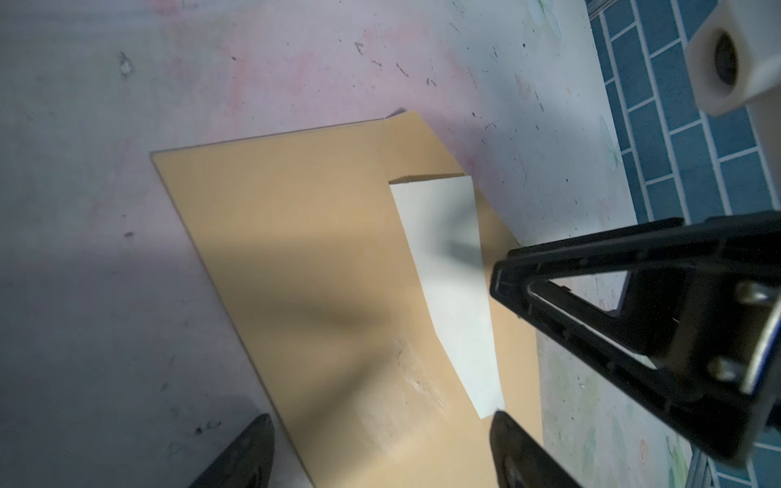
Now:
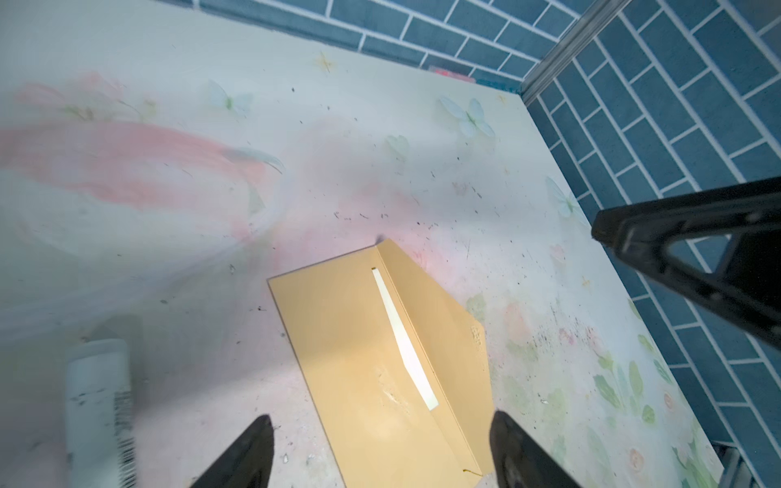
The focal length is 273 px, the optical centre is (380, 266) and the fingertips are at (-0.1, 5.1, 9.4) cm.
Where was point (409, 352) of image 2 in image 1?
[445, 308]
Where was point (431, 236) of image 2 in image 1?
[487, 139]
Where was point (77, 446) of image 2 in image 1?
out of view
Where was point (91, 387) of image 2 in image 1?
out of view
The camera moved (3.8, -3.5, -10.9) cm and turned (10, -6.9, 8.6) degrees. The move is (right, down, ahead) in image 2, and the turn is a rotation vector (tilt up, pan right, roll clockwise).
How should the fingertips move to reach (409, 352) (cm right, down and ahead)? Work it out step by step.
Match in image 1: (445, 308)
Lens distortion: small
Corrected for the turn = (445, 308) rotated by (-10, 6.9, -8.6) degrees = (494, 347)
Parallax in x = 494 − 409 = 85 px
Pixels from centre = 494 − 380 = 114 px
Depth = (focal length × move right − pixels from centre × move ahead) ÷ parallax = (273 × 3.8 − 114 × (-10.9)) ÷ 85 = (1037.4 − (-1242.6)) ÷ 85 = 2280 ÷ 85 = 26.8 cm
Right of the camera ≈ 2.8 cm
Down from the camera ≈ 7.8 cm
From the fingertips = (right, down, depth) − fingertips = (2.8, 7.8, 26.8) − (-0.1, 5.1, 9.4) = (2.9, 2.7, 17.4) cm
Between the fingers? no
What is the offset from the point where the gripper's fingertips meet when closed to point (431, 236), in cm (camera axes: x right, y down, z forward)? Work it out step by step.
Match in image 1: (487, 139)
Lens distortion: small
Corrected for the turn = (487, 139) rotated by (-10, 6.9, -8.6) degrees = (501, 172)
Parallax in x = 501 − 431 = 70 px
Pixels from centre = 501 − 380 = 121 px
Depth = (focal length × move right − pixels from centre × move ahead) ÷ parallax = (273 × 3.8 − 121 × (-10.9)) ÷ 70 = (1037.4 − (-1318.9)) ÷ 70 = 2356.3 ÷ 70 = 33.7 cm
Right of the camera ≈ 6.4 cm
Down from the camera ≈ -3.5 cm
From the fingertips = (right, down, depth) − fingertips = (6.4, -3.5, 33.7) − (-0.1, 5.1, 9.4) = (6.5, -8.6, 24.3) cm
Between the fingers? no
